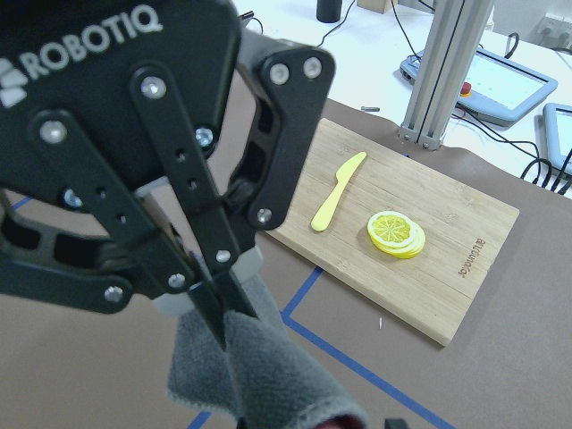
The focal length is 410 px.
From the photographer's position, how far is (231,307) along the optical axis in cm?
16.3

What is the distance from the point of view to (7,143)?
10.3cm

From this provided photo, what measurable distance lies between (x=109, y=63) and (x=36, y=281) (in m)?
0.07

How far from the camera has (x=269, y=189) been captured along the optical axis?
14.3 cm

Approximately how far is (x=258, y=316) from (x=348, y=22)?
3.847 ft

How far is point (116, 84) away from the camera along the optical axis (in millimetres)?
106

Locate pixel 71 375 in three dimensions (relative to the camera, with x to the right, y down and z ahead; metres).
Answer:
(-0.223, 0.169, 0.428)

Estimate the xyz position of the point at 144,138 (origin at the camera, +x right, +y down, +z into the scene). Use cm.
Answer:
(-4.0, -2.1, 11.7)

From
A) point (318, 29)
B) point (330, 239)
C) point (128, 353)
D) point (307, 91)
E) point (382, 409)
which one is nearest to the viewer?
point (307, 91)

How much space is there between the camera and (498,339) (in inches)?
18.19

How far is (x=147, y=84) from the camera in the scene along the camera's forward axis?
4.19 inches

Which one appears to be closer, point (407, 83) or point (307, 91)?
point (307, 91)

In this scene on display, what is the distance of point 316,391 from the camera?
0.14 meters

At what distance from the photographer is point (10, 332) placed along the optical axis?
45.6 cm

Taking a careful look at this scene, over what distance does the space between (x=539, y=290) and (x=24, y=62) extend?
0.56 m

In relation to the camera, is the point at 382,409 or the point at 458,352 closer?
the point at 382,409

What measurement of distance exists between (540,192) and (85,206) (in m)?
0.66

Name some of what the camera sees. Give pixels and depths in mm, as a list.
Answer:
- cloth (250, 374): 151 mm
